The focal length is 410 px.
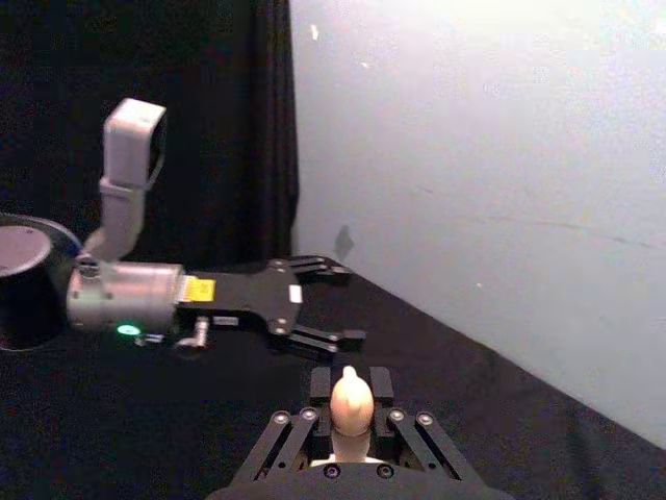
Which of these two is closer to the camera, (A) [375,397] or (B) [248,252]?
(A) [375,397]

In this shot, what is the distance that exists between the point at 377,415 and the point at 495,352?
0.425 metres

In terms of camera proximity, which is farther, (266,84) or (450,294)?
(266,84)

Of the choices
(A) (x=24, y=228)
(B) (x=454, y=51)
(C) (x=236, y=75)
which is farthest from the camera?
(C) (x=236, y=75)

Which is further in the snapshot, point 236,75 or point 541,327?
point 236,75

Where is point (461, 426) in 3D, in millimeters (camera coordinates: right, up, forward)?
(125, -169, 390)

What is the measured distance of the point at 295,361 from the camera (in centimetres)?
48.9

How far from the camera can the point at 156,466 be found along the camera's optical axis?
1.128 ft

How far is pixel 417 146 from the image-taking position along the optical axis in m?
0.605

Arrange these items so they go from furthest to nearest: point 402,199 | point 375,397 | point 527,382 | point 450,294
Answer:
point 402,199 > point 450,294 > point 527,382 > point 375,397

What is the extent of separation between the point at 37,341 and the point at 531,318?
0.485 m

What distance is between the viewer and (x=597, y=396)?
1.374ft

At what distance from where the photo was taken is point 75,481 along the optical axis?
32.5 cm

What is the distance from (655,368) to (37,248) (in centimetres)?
52.5

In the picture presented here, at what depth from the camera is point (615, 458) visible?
1.144ft

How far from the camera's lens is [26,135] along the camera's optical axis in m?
0.760

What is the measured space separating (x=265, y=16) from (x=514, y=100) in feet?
2.104

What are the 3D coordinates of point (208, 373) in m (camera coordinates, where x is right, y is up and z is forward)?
(-0.141, -0.143, 0.473)

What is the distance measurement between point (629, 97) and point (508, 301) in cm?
24.8

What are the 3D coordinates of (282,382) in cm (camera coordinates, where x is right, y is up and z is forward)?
(-5.4, -14.7, 45.6)

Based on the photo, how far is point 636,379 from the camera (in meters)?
0.386

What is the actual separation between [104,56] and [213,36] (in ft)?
0.721

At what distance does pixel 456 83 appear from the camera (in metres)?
0.529
